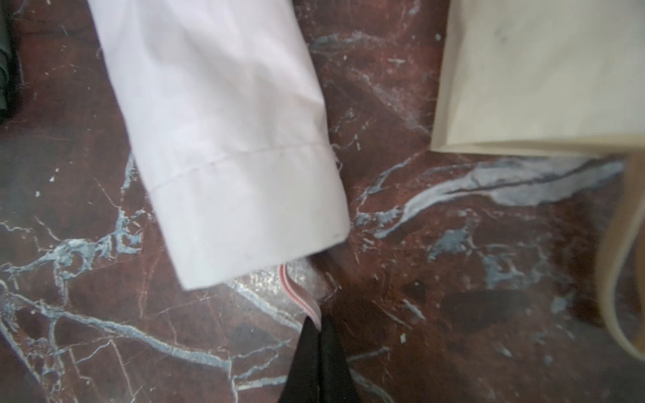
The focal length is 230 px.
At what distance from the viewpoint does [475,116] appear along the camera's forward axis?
2.39 inches

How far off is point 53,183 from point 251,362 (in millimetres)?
150

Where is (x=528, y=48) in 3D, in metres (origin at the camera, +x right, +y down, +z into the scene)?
(0.049, -0.032, 0.052)

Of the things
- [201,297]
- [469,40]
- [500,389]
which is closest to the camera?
[469,40]

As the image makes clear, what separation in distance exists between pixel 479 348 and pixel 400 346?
28 mm

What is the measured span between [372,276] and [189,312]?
9.4 centimetres

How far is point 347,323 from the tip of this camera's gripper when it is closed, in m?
0.012

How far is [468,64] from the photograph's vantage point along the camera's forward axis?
61 millimetres

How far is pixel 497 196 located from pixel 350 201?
53 millimetres

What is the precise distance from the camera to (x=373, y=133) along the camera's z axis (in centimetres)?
9.1

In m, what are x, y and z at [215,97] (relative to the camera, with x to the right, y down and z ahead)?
(-0.030, -0.027, 0.066)

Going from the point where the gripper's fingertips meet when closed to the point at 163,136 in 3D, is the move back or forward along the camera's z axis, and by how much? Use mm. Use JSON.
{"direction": "back", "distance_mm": 28}

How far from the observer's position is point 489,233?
83mm

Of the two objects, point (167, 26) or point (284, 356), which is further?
point (284, 356)

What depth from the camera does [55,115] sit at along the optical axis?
0.130m

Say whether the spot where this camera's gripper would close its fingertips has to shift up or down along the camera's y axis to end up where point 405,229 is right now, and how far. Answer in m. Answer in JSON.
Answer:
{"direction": "up", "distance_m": 0.039}

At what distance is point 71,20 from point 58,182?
85 mm

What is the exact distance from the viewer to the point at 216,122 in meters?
0.065

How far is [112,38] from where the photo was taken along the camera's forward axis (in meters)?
0.076

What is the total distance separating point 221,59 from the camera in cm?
6.9

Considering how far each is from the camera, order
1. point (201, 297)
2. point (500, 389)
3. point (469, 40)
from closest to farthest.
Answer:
point (469, 40), point (500, 389), point (201, 297)

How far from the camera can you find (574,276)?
0.255 feet

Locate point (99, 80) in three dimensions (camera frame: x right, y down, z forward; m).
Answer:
(-0.117, -0.059, 0.122)

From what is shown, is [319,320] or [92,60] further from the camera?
[92,60]

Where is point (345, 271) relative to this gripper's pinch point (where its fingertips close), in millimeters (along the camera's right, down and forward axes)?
(11, -22, 0)

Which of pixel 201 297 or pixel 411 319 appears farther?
pixel 201 297

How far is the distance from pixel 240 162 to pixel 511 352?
11.4 centimetres
